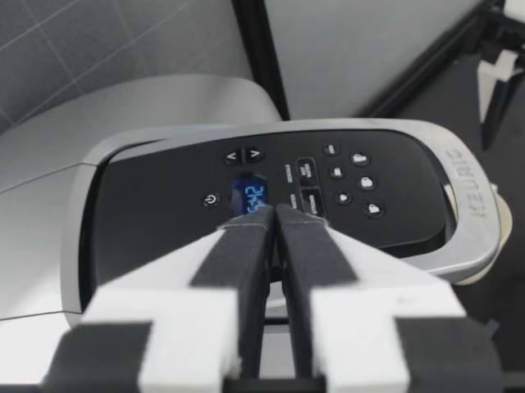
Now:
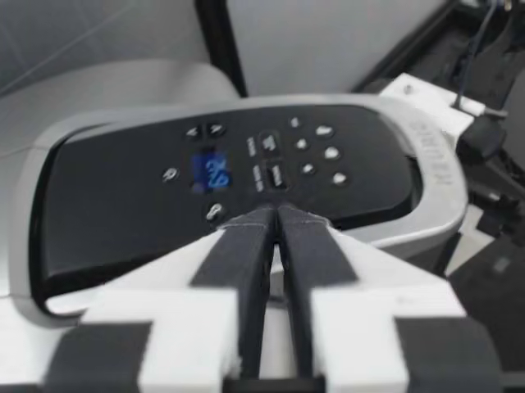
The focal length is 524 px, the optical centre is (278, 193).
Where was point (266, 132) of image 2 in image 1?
[303, 158]
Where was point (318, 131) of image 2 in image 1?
[354, 159]
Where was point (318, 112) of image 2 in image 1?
[355, 138]
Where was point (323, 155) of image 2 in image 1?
[358, 184]
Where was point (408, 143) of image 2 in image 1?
[444, 173]
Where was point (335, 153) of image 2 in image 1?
[370, 183]
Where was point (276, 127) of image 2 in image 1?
[313, 153]
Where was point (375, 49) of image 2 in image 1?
[415, 46]
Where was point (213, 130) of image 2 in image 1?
[252, 155]
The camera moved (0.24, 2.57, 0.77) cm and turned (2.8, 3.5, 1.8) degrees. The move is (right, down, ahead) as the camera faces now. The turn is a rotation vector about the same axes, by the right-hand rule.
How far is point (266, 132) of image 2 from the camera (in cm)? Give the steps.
Same point in image 1: (303, 158)
Lens distortion: small
Corrected for the turn = (303, 158) rotated by (-2.8, -3.5, -1.8) degrees = (270, 183)
Parallax in y = 183 - 132 = 51 px
Pixels from centre = 183 - 193 = -10 px
Depth = (focal length * move down - pixels from centre * move ahead) / parallax = (524 * 2.57 - (-10) * 0.77) / 51 = (1346.68 - (-7.7)) / 51 = 1354.38 / 51 = 26.6 cm
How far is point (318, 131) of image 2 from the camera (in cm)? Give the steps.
Same point in image 1: (354, 159)
Lens distortion: small
Corrected for the turn = (354, 159) rotated by (-2.8, -3.5, -1.8) degrees = (321, 183)
Parallax in y = 183 - 131 = 52 px
Pixels from centre = 183 - 193 = -10 px
Depth = (focal length * move down - pixels from centre * move ahead) / parallax = (524 * 2.57 - (-10) * 0.77) / 52 = (1346.68 - (-7.7)) / 52 = 1354.38 / 52 = 26.0 cm
